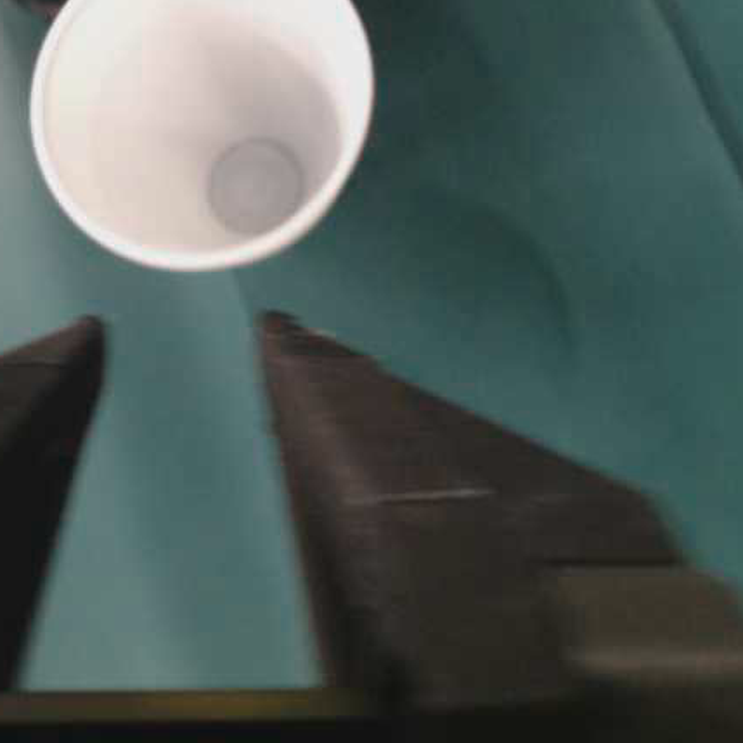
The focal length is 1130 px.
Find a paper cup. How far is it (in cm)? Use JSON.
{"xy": [200, 96], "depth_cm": 31.3}
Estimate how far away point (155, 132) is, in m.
0.309
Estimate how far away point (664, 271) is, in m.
0.303
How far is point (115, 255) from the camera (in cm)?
33.3
